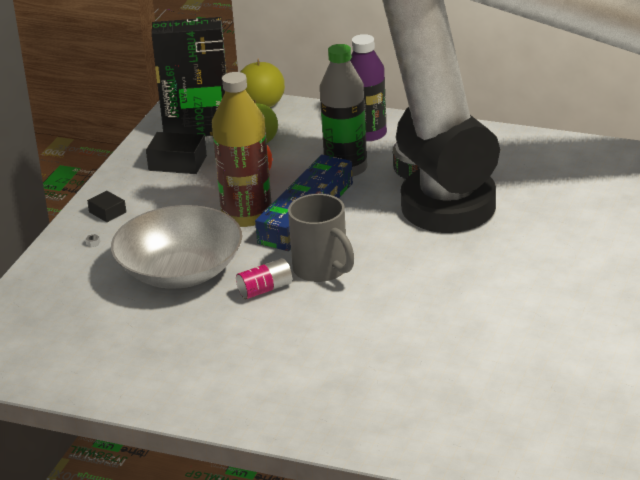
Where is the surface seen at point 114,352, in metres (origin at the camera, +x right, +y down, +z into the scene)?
(-0.241, 0.132, 2.099)

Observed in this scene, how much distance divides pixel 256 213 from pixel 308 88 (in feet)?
2.025

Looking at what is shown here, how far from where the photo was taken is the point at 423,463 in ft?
6.237

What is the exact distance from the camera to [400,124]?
227.4cm

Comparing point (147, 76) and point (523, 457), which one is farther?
point (147, 76)

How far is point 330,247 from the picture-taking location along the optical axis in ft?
7.132

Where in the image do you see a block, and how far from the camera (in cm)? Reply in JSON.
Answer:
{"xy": [106, 206], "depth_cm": 233.5}

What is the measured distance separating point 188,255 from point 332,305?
216mm

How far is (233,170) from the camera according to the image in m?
2.267

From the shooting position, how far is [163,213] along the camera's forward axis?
2.275 meters

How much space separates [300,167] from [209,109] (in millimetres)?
164

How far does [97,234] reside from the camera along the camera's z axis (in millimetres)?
2316

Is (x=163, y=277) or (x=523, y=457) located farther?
(x=163, y=277)

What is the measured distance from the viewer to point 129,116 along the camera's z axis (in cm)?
393.4

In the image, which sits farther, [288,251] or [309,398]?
[288,251]

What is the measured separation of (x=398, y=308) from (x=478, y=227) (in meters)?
0.201

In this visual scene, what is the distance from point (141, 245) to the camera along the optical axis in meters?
2.256

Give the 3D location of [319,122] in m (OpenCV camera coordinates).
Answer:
(-0.001, -0.166, 2.530)
